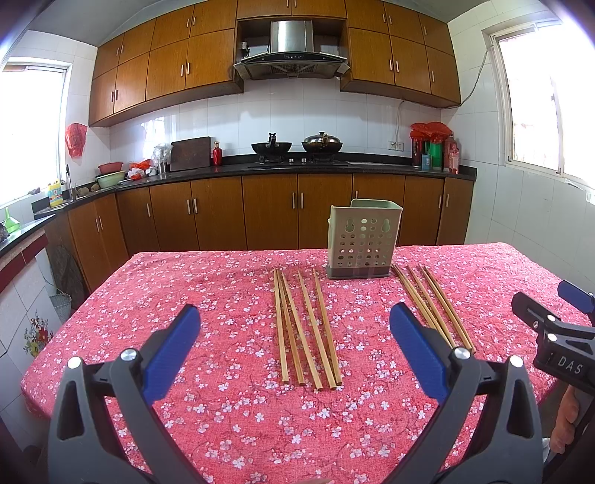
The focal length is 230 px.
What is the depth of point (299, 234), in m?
1.644
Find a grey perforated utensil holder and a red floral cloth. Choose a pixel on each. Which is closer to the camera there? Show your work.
Grey perforated utensil holder: at (364, 229), depth ≈ 39.6 cm
Red floral cloth: at (242, 426), depth ≈ 16.7 cm
Compare the depths: 16.7 < 39.6
Closer: red floral cloth
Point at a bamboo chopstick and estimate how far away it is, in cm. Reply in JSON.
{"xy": [296, 316], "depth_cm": 32.8}
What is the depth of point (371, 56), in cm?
130.5
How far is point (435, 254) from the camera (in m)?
0.529
